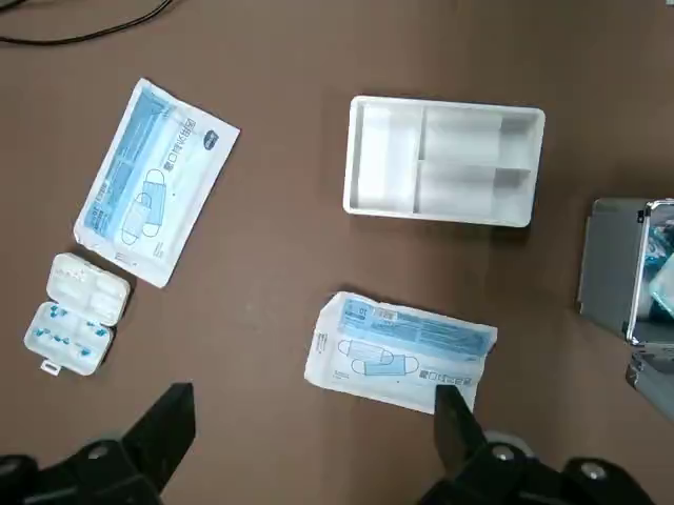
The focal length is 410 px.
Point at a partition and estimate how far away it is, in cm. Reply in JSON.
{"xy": [444, 162], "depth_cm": 53.3}
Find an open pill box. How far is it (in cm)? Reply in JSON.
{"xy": [76, 317], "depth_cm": 58.7}
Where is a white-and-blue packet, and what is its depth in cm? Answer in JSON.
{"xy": [158, 179], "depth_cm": 55.3}
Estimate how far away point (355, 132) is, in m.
0.52
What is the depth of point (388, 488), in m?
0.61
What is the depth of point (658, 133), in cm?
51.7
